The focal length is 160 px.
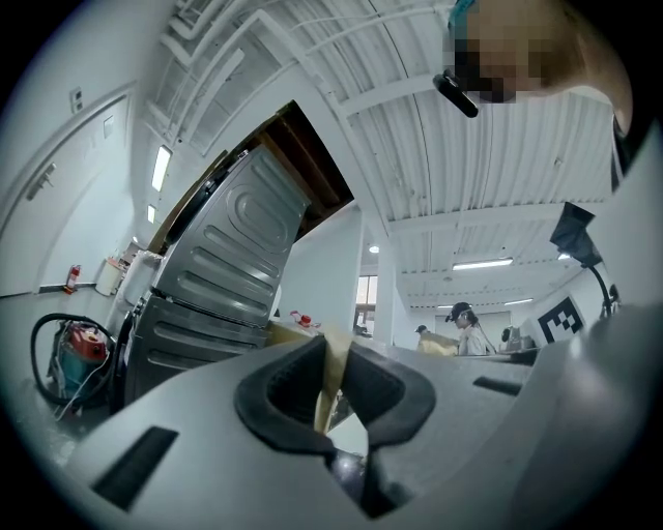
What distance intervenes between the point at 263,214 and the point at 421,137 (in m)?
1.644

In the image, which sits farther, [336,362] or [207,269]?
[207,269]

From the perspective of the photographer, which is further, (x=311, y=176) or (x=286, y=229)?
(x=311, y=176)

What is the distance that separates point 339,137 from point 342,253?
1.159 m

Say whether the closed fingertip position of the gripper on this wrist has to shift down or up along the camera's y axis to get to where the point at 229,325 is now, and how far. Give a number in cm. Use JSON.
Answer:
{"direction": "down", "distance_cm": 18.6}

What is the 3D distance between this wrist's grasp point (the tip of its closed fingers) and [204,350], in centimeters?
59.7

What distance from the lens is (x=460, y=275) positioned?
10.680 feet

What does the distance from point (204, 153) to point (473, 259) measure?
479.9 centimetres

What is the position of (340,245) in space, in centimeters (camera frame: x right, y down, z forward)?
(10.9, -20.3, 182.3)

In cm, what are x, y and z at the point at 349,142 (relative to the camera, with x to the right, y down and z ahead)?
(16.6, -108.2, 119.2)

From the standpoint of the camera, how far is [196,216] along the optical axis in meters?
0.435

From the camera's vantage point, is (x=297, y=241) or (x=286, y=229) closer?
(x=286, y=229)

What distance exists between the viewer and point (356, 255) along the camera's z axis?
165.0 centimetres

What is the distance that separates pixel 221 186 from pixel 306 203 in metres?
0.550

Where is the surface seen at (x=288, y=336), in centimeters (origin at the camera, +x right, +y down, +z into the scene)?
(-24.8, 43.3, 84.9)

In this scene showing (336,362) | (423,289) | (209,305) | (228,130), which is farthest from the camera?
(423,289)

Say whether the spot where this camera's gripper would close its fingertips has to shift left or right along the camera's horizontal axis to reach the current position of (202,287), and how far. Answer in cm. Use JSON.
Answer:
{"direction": "left", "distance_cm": 44.8}

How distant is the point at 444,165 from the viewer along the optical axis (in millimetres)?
1362

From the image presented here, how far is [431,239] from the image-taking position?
2589 mm

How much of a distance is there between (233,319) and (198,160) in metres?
2.157

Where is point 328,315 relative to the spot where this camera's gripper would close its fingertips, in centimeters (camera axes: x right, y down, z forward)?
(-2.8, 44.6, 133.9)

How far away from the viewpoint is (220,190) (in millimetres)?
506

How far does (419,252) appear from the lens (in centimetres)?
303.3

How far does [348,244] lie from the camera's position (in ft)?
5.816

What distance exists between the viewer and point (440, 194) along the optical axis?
1723mm

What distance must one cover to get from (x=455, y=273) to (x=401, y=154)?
3272 mm

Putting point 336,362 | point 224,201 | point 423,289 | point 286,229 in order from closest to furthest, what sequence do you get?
point 336,362
point 224,201
point 286,229
point 423,289
